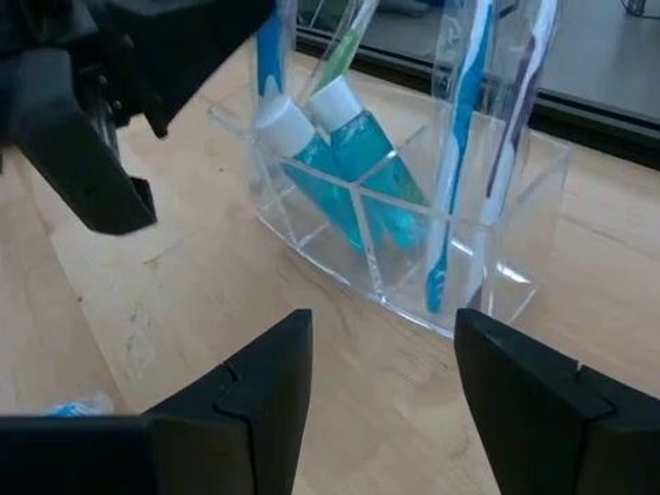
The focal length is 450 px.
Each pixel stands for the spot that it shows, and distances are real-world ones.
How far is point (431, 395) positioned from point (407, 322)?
0.040m

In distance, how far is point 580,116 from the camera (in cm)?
27.2

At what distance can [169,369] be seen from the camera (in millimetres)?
233

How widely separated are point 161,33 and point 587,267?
21.9 cm

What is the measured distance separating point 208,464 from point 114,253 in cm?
30.0

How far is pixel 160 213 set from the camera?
333 mm

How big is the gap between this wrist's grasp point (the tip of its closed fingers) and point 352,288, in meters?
0.134

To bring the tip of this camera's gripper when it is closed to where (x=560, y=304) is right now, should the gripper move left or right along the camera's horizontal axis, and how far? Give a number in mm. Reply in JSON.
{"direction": "right", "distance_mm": 96}

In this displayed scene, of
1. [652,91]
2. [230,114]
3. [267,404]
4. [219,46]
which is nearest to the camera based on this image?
[267,404]

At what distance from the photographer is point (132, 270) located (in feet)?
0.970

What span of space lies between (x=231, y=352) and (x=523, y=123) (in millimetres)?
173

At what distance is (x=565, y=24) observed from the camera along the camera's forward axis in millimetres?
2274

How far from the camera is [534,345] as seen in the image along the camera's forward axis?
0.082 meters

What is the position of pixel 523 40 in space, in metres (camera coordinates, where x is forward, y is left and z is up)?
(0.164, -0.072, 0.077)

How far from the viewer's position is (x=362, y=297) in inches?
9.31

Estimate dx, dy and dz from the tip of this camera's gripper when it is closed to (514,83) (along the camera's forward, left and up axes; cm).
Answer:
(5.9, -5.7, 8.2)

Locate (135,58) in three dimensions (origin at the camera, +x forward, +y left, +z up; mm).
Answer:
(170, 74, 72)

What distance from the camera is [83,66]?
0.159 meters

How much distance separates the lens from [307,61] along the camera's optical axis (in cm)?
47.0

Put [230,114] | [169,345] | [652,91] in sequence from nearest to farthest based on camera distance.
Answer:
[169,345], [230,114], [652,91]

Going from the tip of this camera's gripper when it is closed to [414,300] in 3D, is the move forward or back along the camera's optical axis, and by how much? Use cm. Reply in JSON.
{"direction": "forward", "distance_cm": 11.8}

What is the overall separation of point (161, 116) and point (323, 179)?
74mm

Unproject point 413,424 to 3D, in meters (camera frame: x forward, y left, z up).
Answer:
(0.184, -0.035, -0.074)

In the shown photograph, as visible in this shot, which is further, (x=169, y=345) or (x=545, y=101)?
(x=545, y=101)

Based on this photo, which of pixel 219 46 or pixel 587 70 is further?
pixel 587 70

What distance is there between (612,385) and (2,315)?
344 millimetres

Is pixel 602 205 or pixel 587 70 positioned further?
pixel 587 70
